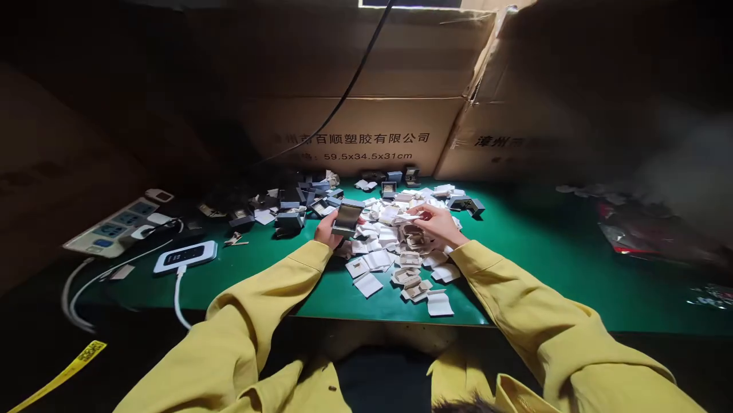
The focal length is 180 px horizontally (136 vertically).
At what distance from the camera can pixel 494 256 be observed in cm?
30.8

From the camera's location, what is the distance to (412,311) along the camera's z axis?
1.025 feet

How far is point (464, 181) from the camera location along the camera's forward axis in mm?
670

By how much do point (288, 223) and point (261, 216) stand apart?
12.1 centimetres

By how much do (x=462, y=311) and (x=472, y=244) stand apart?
0.496 ft

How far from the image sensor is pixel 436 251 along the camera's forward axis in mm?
389

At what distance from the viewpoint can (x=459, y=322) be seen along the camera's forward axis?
1.016 ft

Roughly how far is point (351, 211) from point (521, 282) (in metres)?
0.309

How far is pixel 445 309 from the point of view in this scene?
0.313 meters

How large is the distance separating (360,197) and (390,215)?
0.197m

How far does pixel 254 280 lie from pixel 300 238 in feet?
0.551

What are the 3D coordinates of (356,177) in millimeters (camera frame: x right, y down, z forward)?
(-35, -147, 669)

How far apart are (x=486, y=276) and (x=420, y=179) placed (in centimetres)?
45.3

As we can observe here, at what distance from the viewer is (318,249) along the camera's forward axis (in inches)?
13.08

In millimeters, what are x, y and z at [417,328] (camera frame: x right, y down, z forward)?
(106, 332, 380)

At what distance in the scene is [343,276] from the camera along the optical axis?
14.31 inches

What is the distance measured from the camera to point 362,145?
55.2 centimetres

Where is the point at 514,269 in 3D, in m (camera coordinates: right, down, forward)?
(0.240, 0.132, 0.295)
